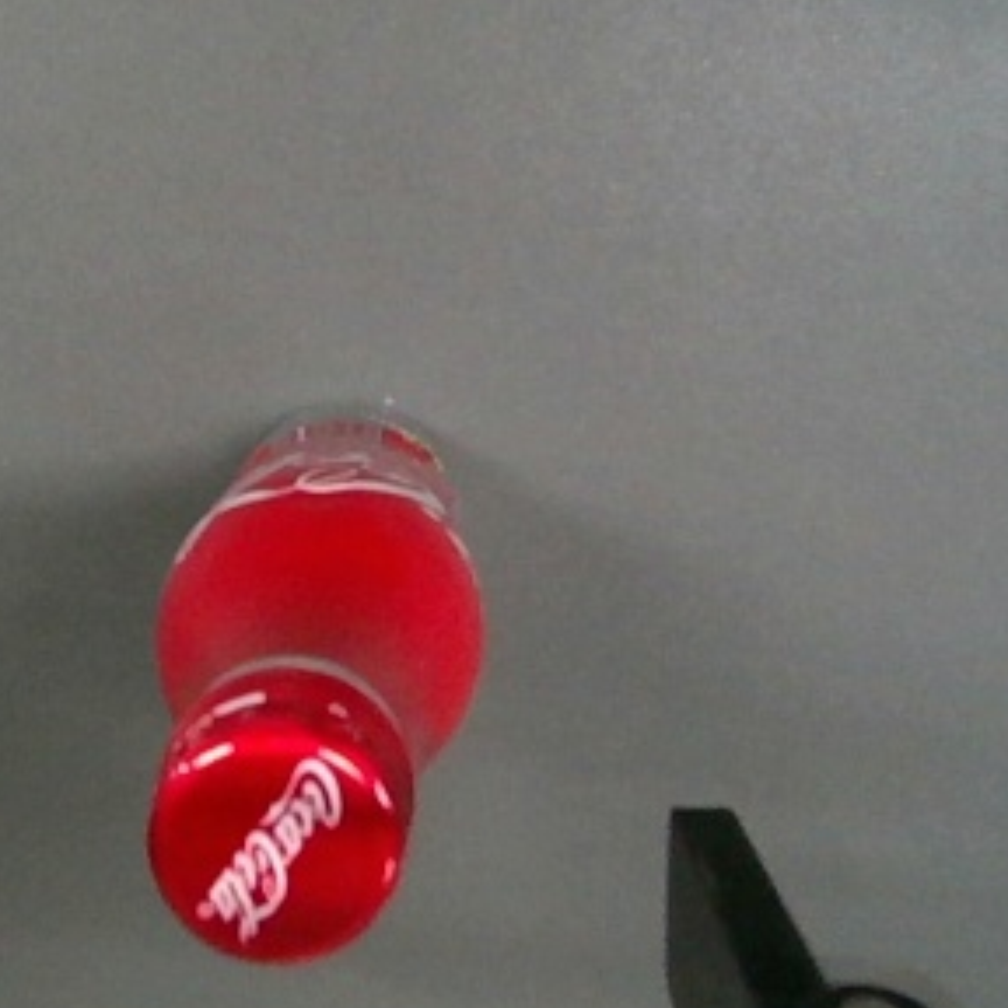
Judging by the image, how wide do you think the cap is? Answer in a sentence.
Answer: It's about 2.6 cm across.
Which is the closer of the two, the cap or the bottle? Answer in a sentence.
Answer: The closer one is the cap.
